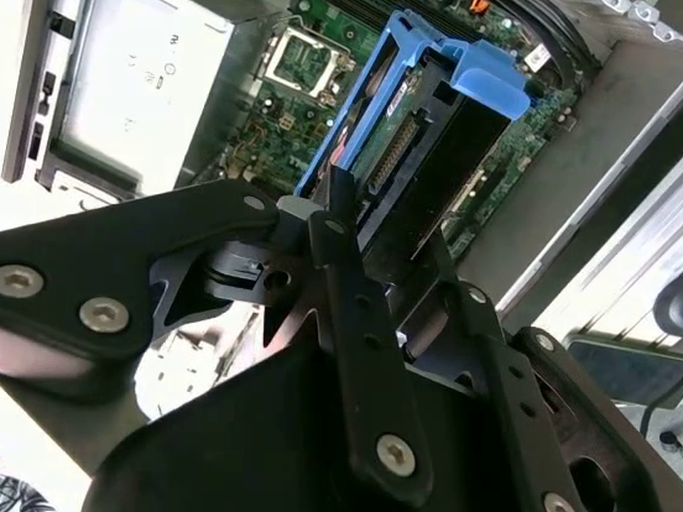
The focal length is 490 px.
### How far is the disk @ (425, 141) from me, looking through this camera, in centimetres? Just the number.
12.6

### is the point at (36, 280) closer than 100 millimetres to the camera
yes

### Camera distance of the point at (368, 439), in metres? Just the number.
0.065

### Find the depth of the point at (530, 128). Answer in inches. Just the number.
16.6

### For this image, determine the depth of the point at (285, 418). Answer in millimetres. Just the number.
70

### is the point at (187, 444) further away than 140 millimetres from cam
no

